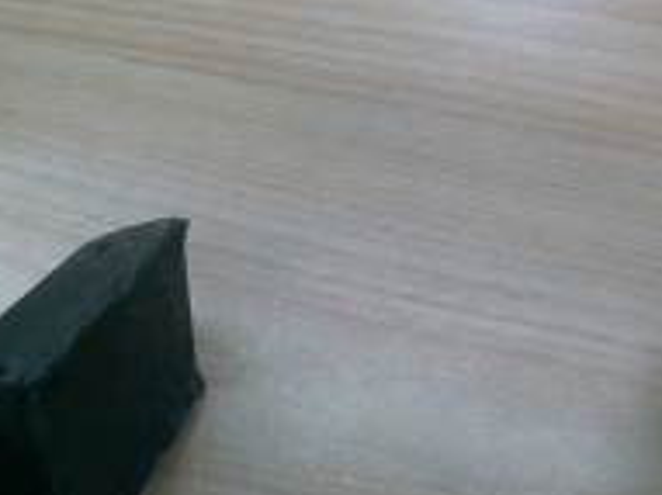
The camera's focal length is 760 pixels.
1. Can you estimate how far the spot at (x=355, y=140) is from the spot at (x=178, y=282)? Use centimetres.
4.9 centimetres
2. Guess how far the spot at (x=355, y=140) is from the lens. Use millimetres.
125 millimetres
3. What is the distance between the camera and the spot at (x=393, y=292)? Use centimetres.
11.2 centimetres
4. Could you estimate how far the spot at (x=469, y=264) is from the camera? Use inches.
4.5 inches
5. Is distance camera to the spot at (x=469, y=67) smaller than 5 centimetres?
no
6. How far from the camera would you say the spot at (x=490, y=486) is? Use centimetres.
9.9 centimetres
